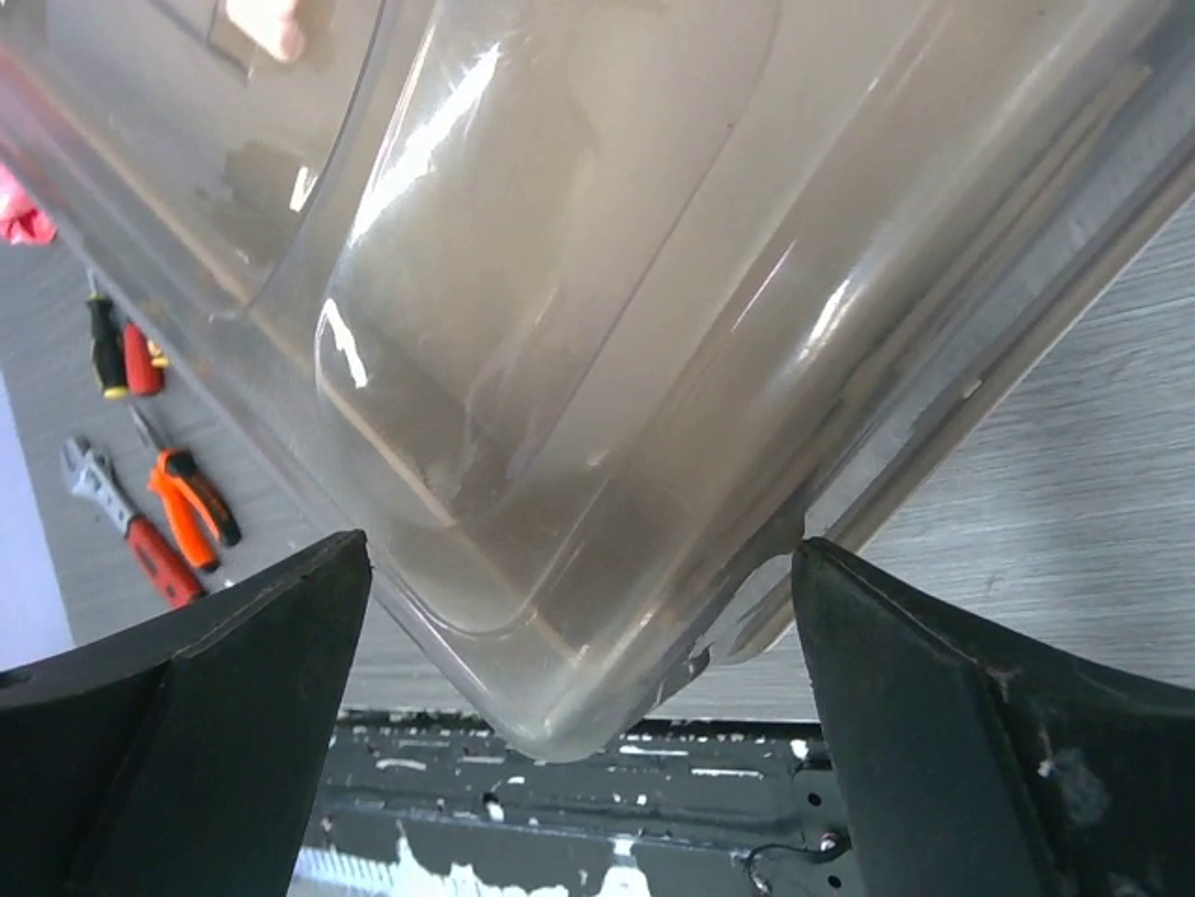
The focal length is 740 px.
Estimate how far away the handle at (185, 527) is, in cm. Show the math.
True size ≈ 9.3 cm
Edge pixels: (156, 466), (207, 573)
Size in pixels = sqrt((207 - 156)^2 + (573 - 466)^2) = 119 px
Distance from the camera = focal length * true size / size in pixels = 740 * 9.3 / 119 = 57.8 cm
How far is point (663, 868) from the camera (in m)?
0.396
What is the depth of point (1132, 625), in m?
0.266
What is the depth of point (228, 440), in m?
0.552
